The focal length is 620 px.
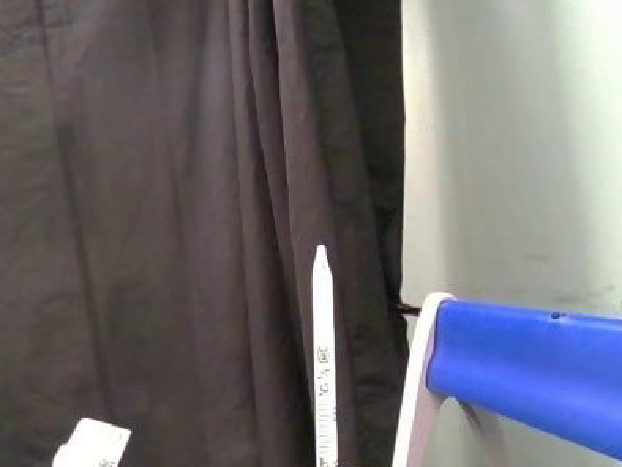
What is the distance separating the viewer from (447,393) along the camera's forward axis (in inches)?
18.31

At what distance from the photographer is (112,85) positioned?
113.5cm

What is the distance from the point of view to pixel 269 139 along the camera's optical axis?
3.190 ft

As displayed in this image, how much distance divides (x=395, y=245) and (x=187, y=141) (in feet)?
1.40

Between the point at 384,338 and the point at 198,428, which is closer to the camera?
the point at 384,338

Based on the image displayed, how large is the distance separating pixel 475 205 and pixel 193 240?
51.2 cm

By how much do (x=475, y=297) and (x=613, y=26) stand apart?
1.705ft

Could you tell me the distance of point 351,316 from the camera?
34.67 inches

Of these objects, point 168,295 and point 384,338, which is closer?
point 384,338

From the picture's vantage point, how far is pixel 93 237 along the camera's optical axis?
1121 mm

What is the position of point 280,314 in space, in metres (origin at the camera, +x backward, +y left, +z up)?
(-0.986, 0.049, -0.130)

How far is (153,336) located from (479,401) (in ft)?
2.65

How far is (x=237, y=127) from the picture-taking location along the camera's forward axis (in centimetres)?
104.8

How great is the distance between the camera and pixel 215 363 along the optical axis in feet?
3.60

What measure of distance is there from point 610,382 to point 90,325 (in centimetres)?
97.4

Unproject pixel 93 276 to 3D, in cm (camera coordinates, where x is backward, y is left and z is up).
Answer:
(-111.8, 39.6, -8.0)

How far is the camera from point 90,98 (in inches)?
44.49

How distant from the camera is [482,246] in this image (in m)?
1.11

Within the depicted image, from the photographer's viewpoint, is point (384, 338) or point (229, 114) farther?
point (229, 114)

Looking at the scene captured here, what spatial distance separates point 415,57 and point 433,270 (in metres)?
0.43

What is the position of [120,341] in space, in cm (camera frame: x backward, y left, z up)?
(-111.8, 34.8, -19.8)
